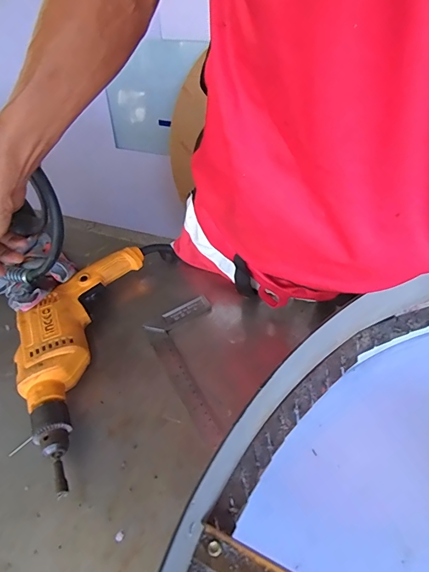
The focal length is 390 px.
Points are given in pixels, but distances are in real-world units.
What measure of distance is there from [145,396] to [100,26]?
15.89 inches

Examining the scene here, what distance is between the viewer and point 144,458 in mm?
445

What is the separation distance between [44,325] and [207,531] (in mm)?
320

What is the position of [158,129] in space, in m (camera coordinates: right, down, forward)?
(-0.222, -0.620, 1.526)

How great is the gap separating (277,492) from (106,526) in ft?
0.617

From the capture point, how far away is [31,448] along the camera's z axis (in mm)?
462

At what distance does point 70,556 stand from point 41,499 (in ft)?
0.225

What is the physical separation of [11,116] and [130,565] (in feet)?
1.478

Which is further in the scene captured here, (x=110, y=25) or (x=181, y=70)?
(x=181, y=70)

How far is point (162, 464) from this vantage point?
438mm

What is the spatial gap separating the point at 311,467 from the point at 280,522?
72mm

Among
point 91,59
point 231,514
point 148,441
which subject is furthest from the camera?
point 148,441

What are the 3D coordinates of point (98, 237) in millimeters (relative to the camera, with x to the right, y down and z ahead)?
(-548, -229, 1821)

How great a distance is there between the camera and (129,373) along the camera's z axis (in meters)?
0.515

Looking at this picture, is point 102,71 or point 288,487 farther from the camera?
point 288,487

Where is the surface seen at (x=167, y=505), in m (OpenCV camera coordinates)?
(-0.050, 0.233, 0.410)

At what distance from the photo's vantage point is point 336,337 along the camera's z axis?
1.406 feet

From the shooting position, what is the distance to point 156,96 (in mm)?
1420

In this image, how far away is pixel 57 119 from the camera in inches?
15.38

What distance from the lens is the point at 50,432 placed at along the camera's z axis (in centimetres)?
42.4

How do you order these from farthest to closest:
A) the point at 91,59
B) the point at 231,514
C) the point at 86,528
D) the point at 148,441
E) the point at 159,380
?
1. the point at 159,380
2. the point at 148,441
3. the point at 86,528
4. the point at 91,59
5. the point at 231,514

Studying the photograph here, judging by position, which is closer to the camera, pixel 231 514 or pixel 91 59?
pixel 231 514

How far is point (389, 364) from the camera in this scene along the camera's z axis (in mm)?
505
